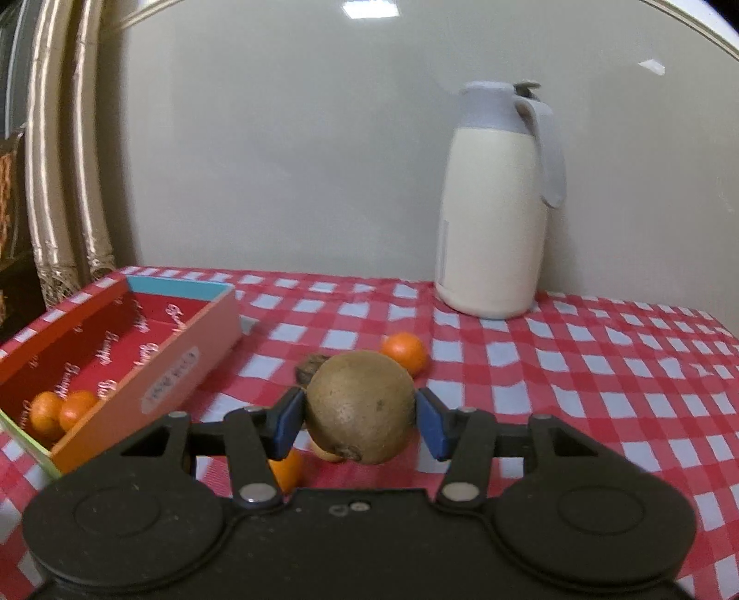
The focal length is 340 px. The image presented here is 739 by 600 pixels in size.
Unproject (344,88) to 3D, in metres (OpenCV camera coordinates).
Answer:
(-0.022, -0.321, 0.417)

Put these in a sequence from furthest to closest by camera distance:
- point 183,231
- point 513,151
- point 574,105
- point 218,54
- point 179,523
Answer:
point 183,231 → point 218,54 → point 574,105 → point 513,151 → point 179,523

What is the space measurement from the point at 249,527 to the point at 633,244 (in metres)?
0.593

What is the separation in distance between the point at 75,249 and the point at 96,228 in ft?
0.217

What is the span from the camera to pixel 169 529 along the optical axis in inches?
1.66

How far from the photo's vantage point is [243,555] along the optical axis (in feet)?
0.133

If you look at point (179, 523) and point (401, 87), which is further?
point (401, 87)

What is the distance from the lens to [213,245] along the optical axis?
573 mm

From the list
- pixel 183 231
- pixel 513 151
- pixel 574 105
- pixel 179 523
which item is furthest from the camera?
pixel 183 231

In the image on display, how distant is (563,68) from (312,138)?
39.0 cm

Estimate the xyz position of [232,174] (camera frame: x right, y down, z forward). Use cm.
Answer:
(-21.1, -22.9, 50.9)

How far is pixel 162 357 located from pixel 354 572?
8.99 inches

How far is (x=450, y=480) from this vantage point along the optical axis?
0.199ft

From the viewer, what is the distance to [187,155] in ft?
1.665

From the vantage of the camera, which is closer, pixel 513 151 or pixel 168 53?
pixel 513 151

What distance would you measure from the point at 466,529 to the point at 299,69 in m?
0.551

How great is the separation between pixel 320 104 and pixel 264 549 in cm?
52.1

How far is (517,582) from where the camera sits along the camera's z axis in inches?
1.35

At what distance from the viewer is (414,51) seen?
0.372 metres

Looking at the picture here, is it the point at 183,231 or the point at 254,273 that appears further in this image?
the point at 183,231

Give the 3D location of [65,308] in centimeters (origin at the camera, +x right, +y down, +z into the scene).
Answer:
(-46.8, -0.7, 39.9)

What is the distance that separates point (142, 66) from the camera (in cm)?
43.6

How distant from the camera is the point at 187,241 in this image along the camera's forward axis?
581 millimetres
